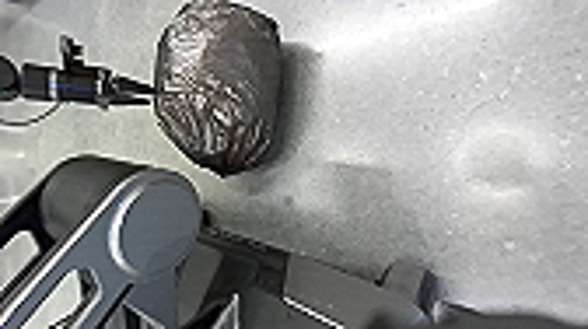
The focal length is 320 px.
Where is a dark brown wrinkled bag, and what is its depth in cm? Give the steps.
Pixel: (218, 68)
Opposite edges: (155, 87), (278, 87)
Span in pixels = 278 - 155 = 123 px
Actual span: about 24.3 cm
Distance = focal length * actual span / span in pixels = 320 * 24.3 / 123 = 63.2 cm
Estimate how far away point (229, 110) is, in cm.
60.1
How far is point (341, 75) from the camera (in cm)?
65.8
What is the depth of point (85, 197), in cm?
33.4
